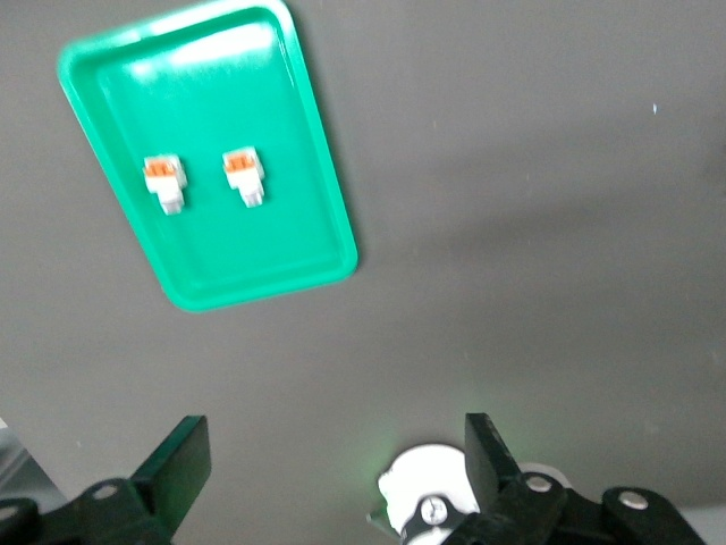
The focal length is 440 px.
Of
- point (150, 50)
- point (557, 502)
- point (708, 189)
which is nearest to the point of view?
point (557, 502)

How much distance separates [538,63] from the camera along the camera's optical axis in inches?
18.89

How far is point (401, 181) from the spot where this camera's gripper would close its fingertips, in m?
0.421

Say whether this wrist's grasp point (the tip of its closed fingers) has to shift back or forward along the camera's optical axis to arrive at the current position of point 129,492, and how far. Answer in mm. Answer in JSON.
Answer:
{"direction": "back", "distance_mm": 59}

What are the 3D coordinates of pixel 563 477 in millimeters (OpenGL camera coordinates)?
(340, -346, -754)

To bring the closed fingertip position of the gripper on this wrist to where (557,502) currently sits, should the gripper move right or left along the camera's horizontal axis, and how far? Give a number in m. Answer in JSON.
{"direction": "right", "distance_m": 0.053}

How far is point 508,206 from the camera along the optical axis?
21.69 inches

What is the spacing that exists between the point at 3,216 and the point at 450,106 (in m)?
0.585

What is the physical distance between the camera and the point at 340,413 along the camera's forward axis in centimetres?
70.5

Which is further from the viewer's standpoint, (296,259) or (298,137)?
(296,259)

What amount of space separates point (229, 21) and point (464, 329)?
0.479 meters

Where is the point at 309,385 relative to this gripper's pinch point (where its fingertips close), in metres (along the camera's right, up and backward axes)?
(-0.078, -0.105, -0.516)

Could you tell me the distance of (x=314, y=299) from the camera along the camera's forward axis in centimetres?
61.4

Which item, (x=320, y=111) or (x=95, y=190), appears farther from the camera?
(x=95, y=190)

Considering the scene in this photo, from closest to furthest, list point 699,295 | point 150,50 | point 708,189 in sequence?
point 150,50, point 708,189, point 699,295

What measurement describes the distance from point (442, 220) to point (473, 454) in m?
0.446

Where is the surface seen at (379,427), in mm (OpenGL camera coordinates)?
(21, -244, -715)

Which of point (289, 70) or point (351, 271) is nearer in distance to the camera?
point (289, 70)

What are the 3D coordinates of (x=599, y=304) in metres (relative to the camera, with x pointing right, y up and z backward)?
(0.325, -0.038, -0.610)

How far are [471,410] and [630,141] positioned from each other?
0.439 metres

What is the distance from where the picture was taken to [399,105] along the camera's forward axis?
50.3cm

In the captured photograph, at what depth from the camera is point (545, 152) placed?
522 millimetres

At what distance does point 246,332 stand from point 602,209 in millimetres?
508

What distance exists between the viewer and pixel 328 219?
1.840 ft

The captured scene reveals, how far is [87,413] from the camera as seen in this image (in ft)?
2.347

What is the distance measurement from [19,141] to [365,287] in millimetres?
462

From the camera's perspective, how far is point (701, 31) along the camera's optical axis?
46.3 cm
